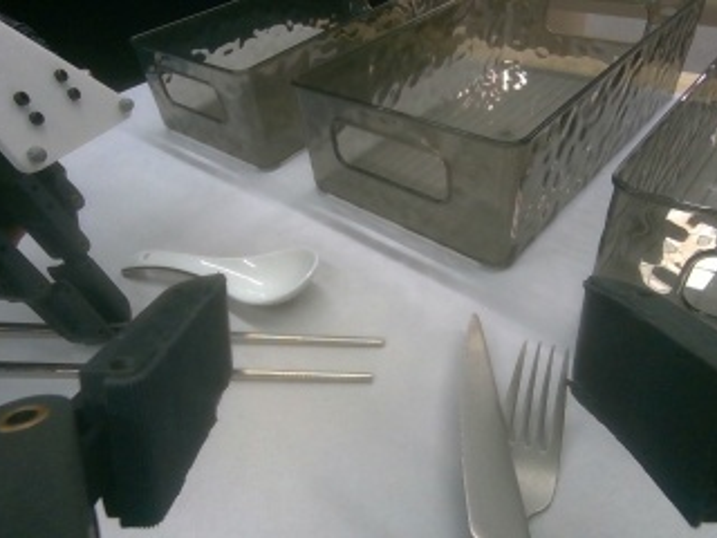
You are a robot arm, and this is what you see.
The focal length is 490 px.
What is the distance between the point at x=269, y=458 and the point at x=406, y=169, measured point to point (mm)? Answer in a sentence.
A string stretched from the point at x=269, y=458 to the point at x=406, y=169 would measure 173 mm.
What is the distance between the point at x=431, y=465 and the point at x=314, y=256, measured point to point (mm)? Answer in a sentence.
A string stretched from the point at x=431, y=465 to the point at x=314, y=256 would measure 123 mm.
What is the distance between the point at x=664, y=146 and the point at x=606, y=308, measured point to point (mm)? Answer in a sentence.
A string stretched from the point at x=664, y=146 to the point at x=606, y=308 would measure 180 mm.
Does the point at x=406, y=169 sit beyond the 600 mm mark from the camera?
No.
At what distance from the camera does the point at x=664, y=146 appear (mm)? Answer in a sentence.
The z-distance from the camera to the point at x=664, y=146 is 226 mm.
